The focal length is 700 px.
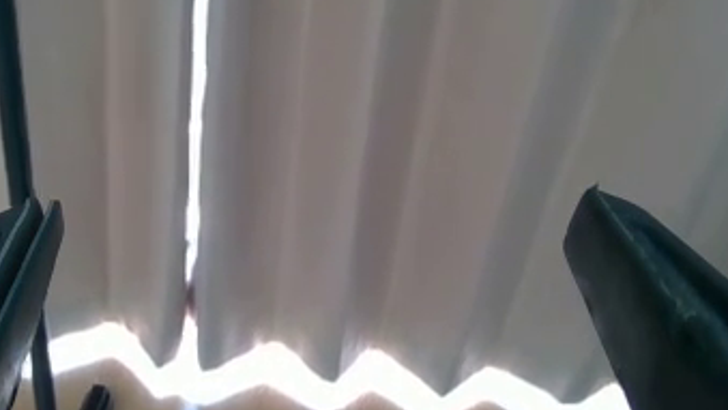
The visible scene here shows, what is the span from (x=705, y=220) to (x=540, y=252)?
20.3 cm

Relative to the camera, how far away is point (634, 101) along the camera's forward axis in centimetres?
89.8

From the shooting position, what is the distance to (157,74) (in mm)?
878

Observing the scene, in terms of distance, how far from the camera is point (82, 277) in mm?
1046

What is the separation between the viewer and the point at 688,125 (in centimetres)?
90.8

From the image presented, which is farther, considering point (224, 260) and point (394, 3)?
point (224, 260)

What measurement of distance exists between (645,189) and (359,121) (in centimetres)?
37.3

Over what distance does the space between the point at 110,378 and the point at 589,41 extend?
77.8cm

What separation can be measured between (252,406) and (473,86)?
533 millimetres

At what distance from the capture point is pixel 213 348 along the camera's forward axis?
1041mm

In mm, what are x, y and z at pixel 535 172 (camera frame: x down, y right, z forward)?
(-40, 214, 946)

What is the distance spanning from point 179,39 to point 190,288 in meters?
0.394

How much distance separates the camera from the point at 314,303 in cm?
106.7

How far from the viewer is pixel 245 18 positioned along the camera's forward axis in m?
0.846

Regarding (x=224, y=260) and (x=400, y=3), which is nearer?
(x=400, y=3)

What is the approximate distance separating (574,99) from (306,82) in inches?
12.80

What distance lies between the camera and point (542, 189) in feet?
3.152

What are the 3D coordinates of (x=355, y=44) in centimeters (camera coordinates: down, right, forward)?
(-19.2, -1.5, 86.1)

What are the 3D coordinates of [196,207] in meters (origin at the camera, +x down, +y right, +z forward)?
(0.002, -0.242, 0.986)

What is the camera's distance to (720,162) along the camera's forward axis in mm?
929
